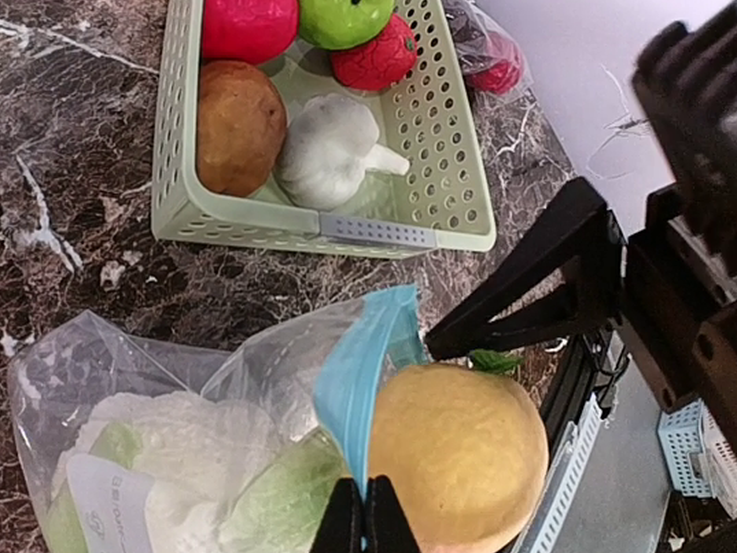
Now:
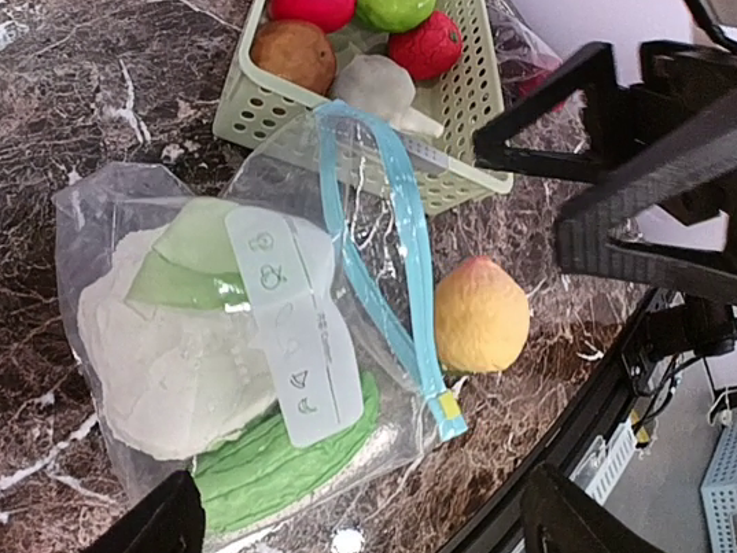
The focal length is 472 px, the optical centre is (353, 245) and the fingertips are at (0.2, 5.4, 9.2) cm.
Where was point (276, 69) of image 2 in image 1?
[221, 155]
